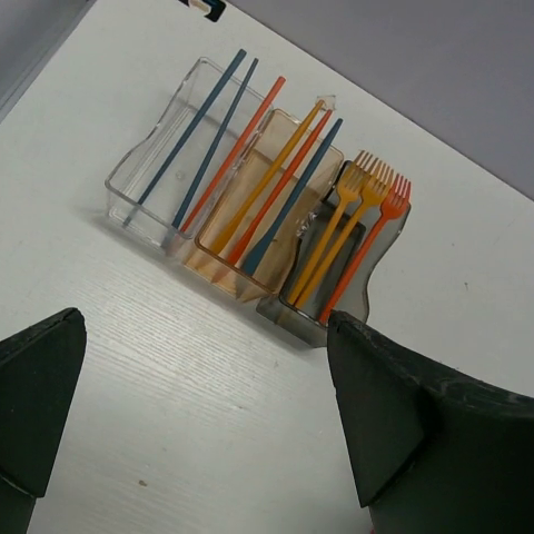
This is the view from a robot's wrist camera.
how far left-right is the blue stick at (219, 88) relative to the hand
=> 0.1 inches right
Need the left-right offset of the blue handle at (254, 258) wrt the fingertips.
=> 1.4 inches right
How far does the hand have to reach forward to get level with the blue stick at (219, 88)?
=> 13.4 inches
